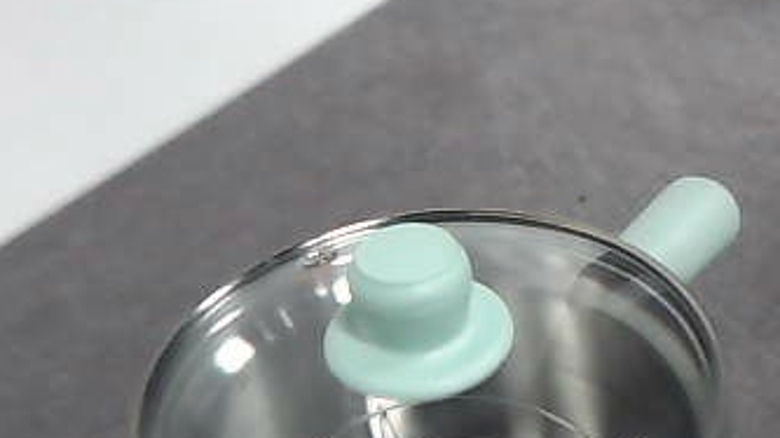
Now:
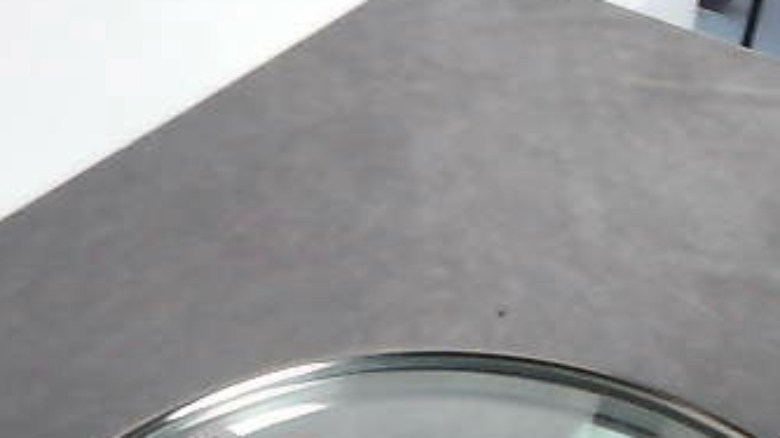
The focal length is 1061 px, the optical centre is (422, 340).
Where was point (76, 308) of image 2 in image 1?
[174, 241]
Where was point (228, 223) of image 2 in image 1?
[311, 159]
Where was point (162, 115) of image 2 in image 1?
[244, 82]
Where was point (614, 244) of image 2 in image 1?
[693, 129]
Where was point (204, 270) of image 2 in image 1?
[291, 197]
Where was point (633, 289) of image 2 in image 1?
[716, 163]
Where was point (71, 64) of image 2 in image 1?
[153, 28]
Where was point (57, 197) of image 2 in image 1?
[152, 158]
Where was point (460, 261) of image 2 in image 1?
[538, 161]
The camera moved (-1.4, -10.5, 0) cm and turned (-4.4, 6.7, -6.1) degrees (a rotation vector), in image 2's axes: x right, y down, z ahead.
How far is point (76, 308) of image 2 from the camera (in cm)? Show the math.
In image 1: (174, 241)
Lens distortion: small
Corrected for the turn = (174, 241) rotated by (4.4, -6.7, 6.1) degrees = (52, 119)
Parallax in y = 119 − 308 = -189 px
Pixels from centre = 119 − 340 = -221 px
Depth = (focal length × move down − pixels from centre × move ahead) ÷ parallax = (1061 × (-10.5) − (-221) × 0) ÷ (-189) = (-11140.5 − 0) ÷ (-189) = -11140.5 ÷ (-189) = 58.9 cm
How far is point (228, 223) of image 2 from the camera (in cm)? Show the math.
In image 1: (311, 159)
Lens distortion: small
Corrected for the turn = (311, 159) rotated by (4.4, -6.7, 6.1) degrees = (206, 52)
Parallax in y = 52 − 223 = -171 px
Pixels from centre = 52 − 340 = -288 px
Depth = (focal length × move down − pixels from centre × move ahead) ÷ parallax = (1061 × (-10.5) − (-288) × 0) ÷ (-171) = (-11140.5 − 0) ÷ (-171) = -11140.5 ÷ (-171) = 65.1 cm
